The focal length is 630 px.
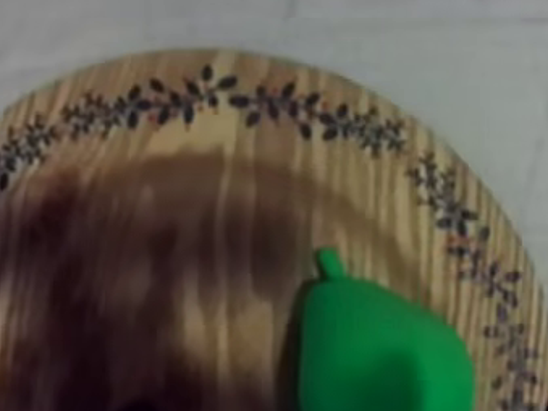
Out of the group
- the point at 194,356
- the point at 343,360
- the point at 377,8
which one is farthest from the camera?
the point at 377,8

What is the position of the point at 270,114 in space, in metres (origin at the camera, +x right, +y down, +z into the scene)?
(-0.002, -0.044, 0.302)

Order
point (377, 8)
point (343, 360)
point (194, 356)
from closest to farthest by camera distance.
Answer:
point (343, 360) < point (194, 356) < point (377, 8)

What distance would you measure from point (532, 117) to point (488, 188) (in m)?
0.05

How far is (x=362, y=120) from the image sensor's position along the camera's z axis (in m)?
0.30

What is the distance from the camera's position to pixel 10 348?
0.915ft

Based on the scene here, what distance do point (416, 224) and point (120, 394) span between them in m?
0.16

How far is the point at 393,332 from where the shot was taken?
0.25 meters

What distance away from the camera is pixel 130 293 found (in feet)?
0.94

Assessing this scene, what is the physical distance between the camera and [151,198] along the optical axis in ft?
0.97

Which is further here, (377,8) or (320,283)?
(377,8)

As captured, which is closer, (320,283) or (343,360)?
(343,360)

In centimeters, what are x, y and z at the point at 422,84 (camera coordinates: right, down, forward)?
(7.6, -6.3, 31.5)

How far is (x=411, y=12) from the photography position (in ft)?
1.07

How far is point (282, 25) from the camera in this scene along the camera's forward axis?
1.067 feet

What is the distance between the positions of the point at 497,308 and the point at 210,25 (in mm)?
209

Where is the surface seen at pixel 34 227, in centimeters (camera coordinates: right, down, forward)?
(-11.6, 1.0, 28.7)

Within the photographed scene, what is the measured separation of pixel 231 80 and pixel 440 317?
6.00 inches

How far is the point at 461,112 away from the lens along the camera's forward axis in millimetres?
312

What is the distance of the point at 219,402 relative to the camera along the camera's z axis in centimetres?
27.9

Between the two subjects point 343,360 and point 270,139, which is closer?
point 343,360

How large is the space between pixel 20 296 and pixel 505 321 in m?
0.23

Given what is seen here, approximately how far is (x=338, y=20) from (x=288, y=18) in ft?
0.09
